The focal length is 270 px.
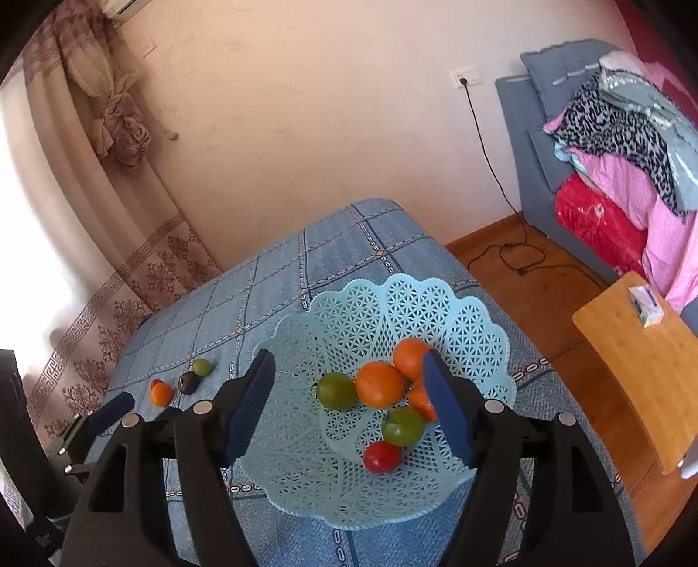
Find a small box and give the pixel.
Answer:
(646, 308)

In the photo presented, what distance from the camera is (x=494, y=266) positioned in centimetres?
123.9

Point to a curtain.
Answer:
(109, 109)

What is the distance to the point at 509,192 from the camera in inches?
49.91

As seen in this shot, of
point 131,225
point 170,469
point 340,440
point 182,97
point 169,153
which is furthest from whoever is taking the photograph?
point 169,153

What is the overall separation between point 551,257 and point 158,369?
161.2cm

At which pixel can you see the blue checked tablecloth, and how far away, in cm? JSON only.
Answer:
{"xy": [349, 240], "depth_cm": 44.6}

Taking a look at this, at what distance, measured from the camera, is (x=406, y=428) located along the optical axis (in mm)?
151

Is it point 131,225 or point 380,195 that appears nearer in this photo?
point 131,225

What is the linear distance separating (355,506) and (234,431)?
0.360 ft

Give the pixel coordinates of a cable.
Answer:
[515,249]

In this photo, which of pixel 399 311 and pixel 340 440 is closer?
pixel 340 440

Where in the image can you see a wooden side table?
(646,371)

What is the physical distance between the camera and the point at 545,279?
1020mm

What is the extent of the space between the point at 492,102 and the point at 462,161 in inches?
15.48

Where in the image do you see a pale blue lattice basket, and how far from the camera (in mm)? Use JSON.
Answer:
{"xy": [393, 297], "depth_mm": 253}

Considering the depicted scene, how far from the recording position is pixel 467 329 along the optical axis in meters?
0.196

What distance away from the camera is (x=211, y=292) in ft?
1.887

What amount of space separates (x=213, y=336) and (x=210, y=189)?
3.083 feet

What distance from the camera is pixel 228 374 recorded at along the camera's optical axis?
330 mm

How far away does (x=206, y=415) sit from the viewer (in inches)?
2.71

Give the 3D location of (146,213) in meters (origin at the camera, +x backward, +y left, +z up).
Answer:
(-0.945, 0.911, 0.333)

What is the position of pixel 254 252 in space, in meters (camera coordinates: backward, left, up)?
(-1.293, 0.462, 0.172)
